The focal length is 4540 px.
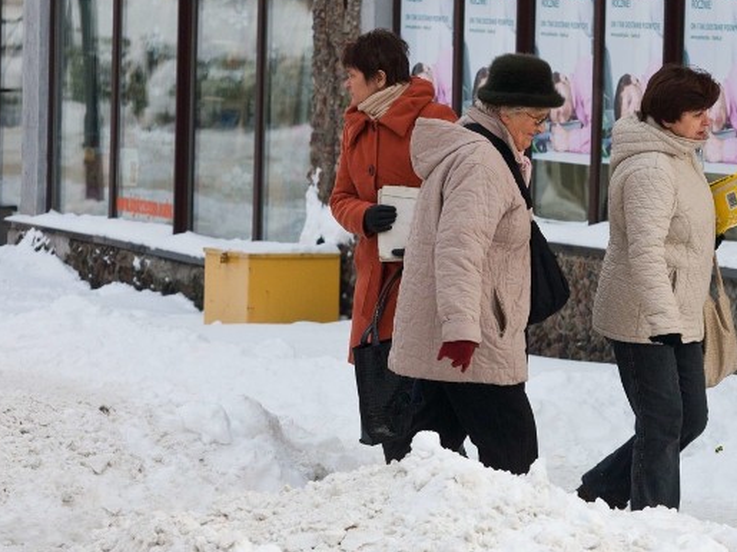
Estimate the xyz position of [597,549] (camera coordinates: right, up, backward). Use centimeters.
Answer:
(61, -73, -1207)

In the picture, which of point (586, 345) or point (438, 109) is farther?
point (586, 345)

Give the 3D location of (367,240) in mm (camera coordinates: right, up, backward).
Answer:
(-5, 122, -15736)

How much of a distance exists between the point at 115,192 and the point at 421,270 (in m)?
17.7

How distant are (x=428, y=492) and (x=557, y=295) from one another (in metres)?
1.60

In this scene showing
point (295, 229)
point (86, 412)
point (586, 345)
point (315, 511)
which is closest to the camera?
point (315, 511)

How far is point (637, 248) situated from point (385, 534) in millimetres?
1977

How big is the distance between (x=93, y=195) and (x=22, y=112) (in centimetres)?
181

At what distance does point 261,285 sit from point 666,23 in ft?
13.6

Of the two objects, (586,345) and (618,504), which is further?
(586,345)

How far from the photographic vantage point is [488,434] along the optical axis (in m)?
14.6

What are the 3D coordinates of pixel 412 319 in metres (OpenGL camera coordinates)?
(0.14, -0.14, -14.35)

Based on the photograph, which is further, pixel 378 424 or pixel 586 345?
pixel 586 345

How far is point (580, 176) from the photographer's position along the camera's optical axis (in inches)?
957

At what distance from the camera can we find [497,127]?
14485mm

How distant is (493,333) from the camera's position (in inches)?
558

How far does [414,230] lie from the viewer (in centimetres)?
1445

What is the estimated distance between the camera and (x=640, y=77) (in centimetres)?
2347

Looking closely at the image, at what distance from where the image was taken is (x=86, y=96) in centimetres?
3266

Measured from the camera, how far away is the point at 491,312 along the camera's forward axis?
1422 cm

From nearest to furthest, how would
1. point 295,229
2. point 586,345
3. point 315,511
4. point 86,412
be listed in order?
1. point 315,511
2. point 86,412
3. point 586,345
4. point 295,229

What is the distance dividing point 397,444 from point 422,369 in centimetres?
126

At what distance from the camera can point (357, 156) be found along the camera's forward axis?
1609 cm
